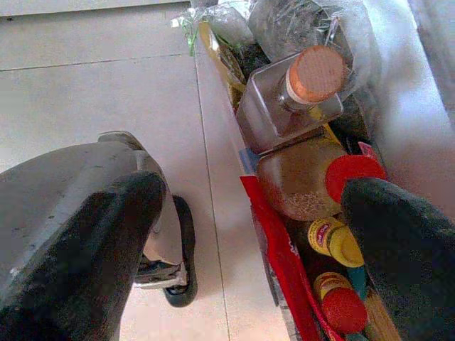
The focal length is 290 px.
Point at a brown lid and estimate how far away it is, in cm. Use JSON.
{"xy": [318, 70], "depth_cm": 15.2}
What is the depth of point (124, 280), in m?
0.076
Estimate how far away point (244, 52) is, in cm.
28.9
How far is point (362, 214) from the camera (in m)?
0.090
